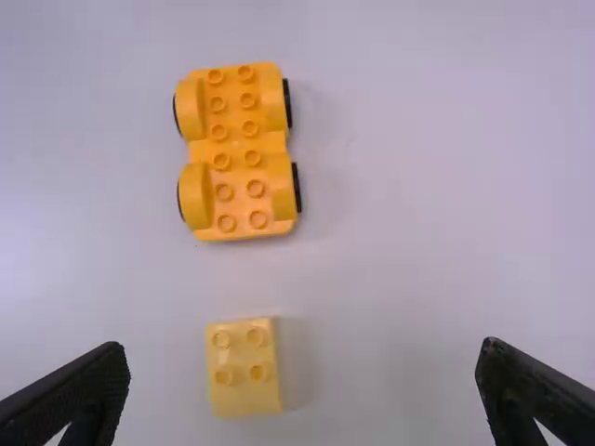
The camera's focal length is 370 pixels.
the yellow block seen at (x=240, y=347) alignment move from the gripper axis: 2.9 centimetres to the left, 5.6 centimetres down.
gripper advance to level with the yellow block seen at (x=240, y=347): 6.2 centimetres.
